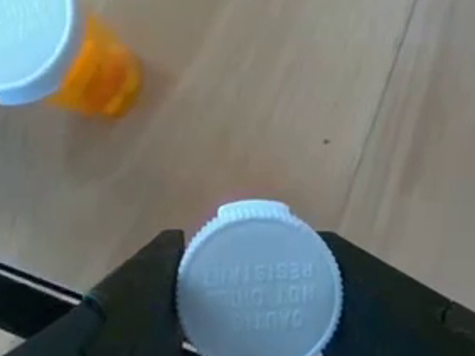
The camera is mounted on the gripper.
Input: What's the actual width across the white-capped bottle at (258,289)? Round it. Answer in a sentence.
Output: The real-world width of the white-capped bottle at (258,289) is close to 0.03 m.
Input: What's the depth of the white-capped bottle at (258,289) in this frame? Round it. Answer in a sentence.
Output: By my estimate, the white-capped bottle at (258,289) is 0.09 m from the camera.
